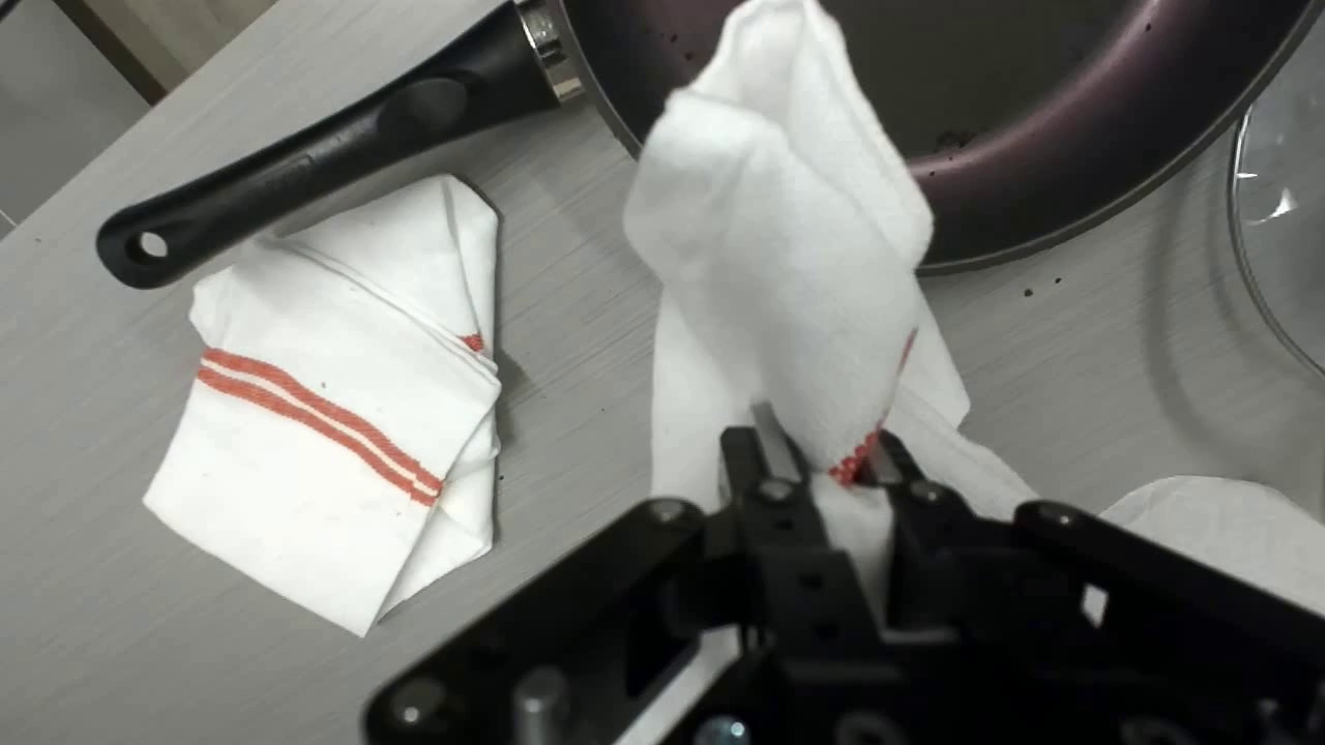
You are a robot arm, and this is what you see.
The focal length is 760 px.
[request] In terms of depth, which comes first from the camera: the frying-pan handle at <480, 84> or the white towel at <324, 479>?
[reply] Going with the frying-pan handle.
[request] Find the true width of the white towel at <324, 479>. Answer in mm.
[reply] The white towel at <324, 479>: about 157 mm.
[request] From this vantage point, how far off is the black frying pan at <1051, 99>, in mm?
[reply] The black frying pan at <1051, 99> sits about 351 mm away.
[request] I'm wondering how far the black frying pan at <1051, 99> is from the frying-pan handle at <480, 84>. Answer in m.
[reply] approx 0.257 m
